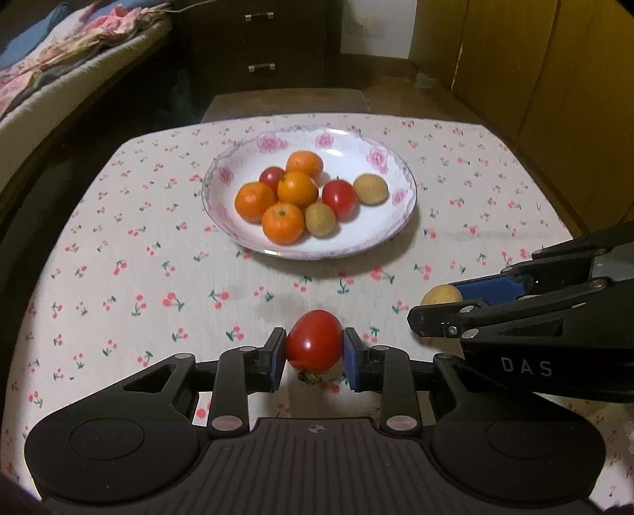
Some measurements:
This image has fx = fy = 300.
Determine whether the red tomato at [314, 345] or the plate at [369, 227] is closer to the camera. The red tomato.
Of the cherry-print cloth at [119, 245] and point [430, 331], which is a longer way from the camera? The cherry-print cloth at [119, 245].
Could you estimate how far point [144, 297] is from the camera? Say it as you would aloud. Twenty centimetres.
Which has the larger distance to the camera, point [542, 126] or point [295, 291]? Point [542, 126].
